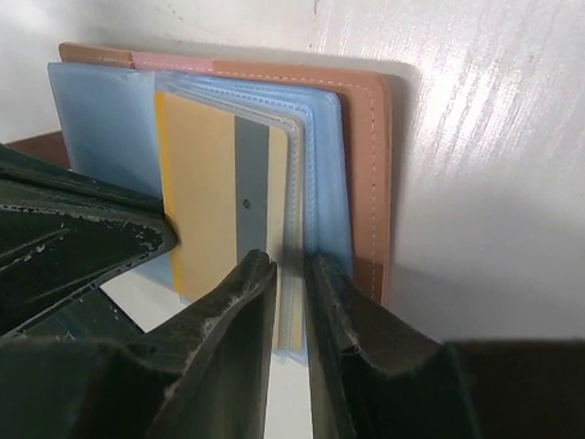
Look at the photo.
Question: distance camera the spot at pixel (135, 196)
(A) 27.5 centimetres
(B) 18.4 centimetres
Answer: B

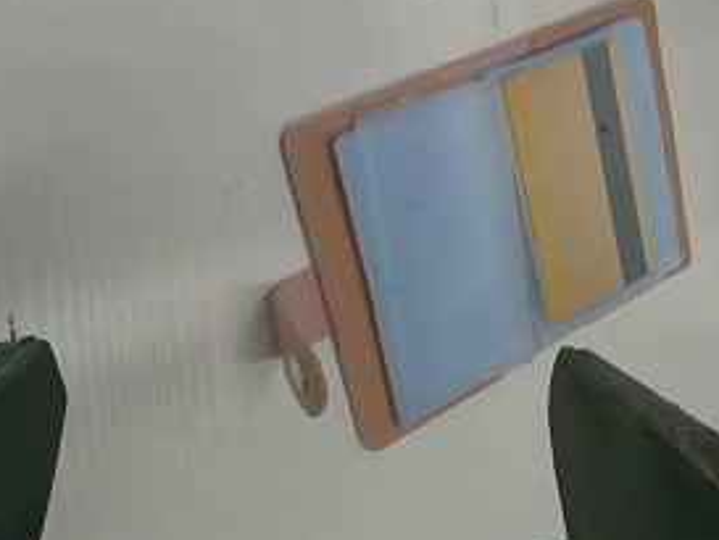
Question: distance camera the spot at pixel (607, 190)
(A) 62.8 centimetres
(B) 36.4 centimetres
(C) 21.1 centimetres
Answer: B

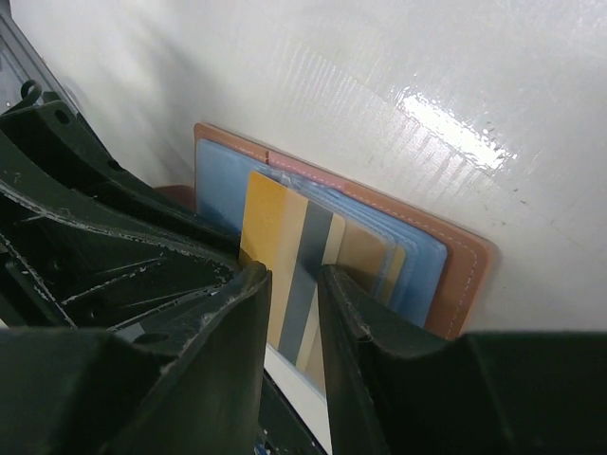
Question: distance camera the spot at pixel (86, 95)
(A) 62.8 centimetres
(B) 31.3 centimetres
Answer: B

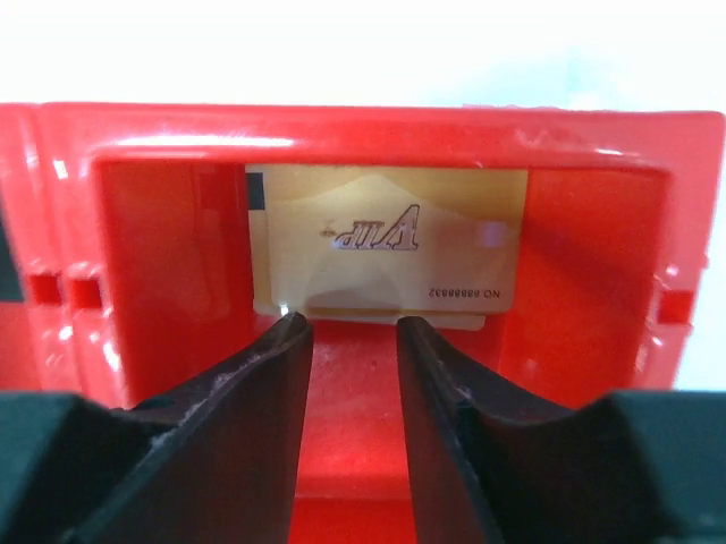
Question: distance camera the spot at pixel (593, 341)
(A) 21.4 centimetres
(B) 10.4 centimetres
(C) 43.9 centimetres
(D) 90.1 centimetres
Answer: B

